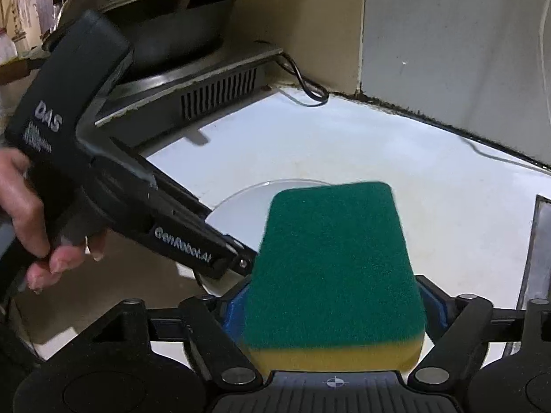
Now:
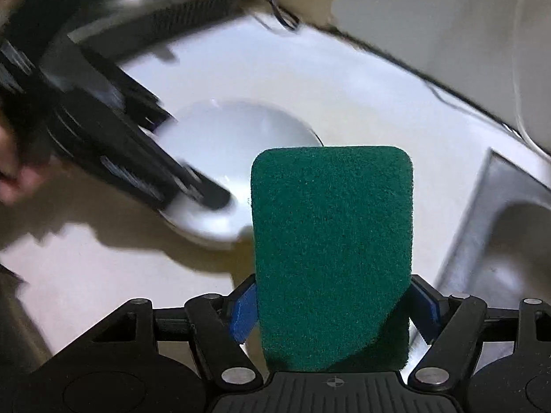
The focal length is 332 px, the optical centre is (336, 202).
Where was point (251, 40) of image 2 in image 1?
[280, 114]
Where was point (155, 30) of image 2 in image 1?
[184, 112]
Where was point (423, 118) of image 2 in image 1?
[466, 174]
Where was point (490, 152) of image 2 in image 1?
[538, 198]
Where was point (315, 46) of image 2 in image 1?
[346, 115]
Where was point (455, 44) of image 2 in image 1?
[486, 93]
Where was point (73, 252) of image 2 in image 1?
hidden
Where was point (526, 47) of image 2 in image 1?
out of view
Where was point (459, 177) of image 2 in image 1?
[512, 230]
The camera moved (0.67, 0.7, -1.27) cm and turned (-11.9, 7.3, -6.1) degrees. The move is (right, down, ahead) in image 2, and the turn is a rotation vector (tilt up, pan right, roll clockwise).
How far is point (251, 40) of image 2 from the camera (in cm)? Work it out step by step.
Same point in image 1: (280, 114)
Lens distortion: too large to triangulate
Depth ≈ 42.8 cm
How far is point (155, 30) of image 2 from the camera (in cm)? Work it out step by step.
Same point in image 1: (184, 112)
Lens distortion: too large to triangulate
Depth ≈ 34.0 cm
